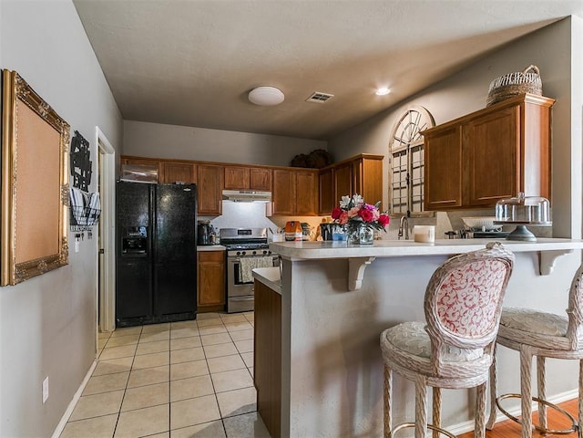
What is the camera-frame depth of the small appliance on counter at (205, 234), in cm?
503.1
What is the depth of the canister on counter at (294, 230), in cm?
241.9
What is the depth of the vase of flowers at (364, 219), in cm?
178.7
